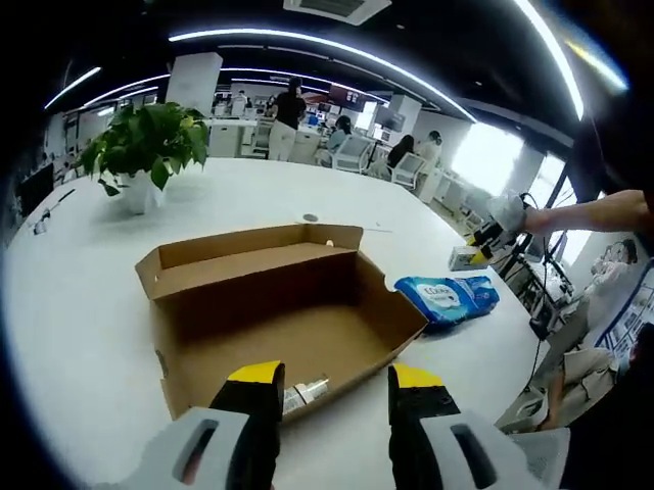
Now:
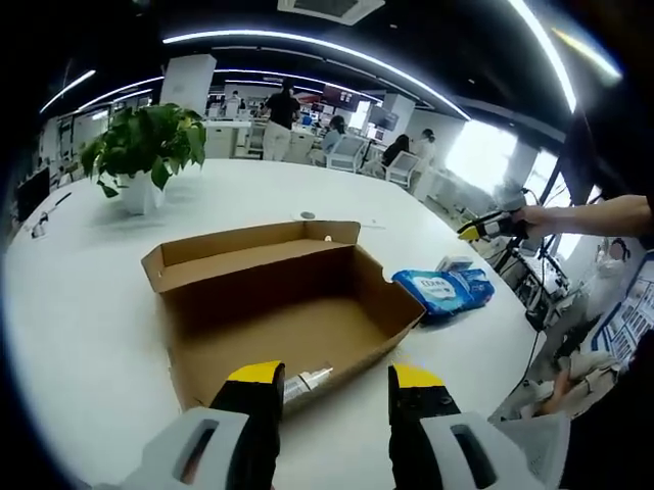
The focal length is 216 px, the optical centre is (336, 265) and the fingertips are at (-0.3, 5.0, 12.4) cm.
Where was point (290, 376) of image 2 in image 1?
[286, 387]
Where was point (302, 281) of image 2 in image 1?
[302, 288]
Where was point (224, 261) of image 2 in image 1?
[223, 266]
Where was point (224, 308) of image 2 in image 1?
[220, 316]
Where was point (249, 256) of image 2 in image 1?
[249, 261]
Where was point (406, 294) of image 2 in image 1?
[408, 304]
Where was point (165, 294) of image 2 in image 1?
[159, 300]
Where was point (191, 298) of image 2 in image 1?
[187, 305]
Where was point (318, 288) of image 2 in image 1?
[319, 296]
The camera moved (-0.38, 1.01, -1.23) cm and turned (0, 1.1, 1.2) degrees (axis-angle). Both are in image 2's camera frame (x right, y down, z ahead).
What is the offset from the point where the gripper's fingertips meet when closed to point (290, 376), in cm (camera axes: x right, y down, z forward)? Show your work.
Same point in image 1: (286, 387)
Lens distortion: too large to triangulate
Estimated depth ≈ 23.2 cm
Right of the camera ≈ -5.6 cm
Down from the camera ≈ 13.3 cm
From the fingertips = (right, down, depth) - fingertips = (-5.6, 13.3, 23.2) - (-0.3, 5.0, 12.4) = (-5.3, 8.3, 10.8) cm
Between the fingers? no
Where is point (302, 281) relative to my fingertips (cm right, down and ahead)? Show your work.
Same point in image 1: (302, 288)
Lens distortion: small
Without the rotation = (302, 288) rotated by (0, -1.1, -1.2) degrees = (298, 289)
Disparity in y = 289 - 281 = 8 px, too small to triangulate
Estimated depth ≈ 31.1 cm
Right of the camera = (x - centre x) * depth / focal length = (302 - 336) * 31.1 / 216 = -4.9 cm
Down from the camera = (y - centre y) * depth / focal length = (281 - 265) * 31.1 / 216 = 2.3 cm
From the fingertips = (right, down, depth) - fingertips = (-4.9, 2.3, 31.1) - (-0.3, 5.0, 12.4) = (-4.6, -2.7, 18.7) cm
Between the fingers? no
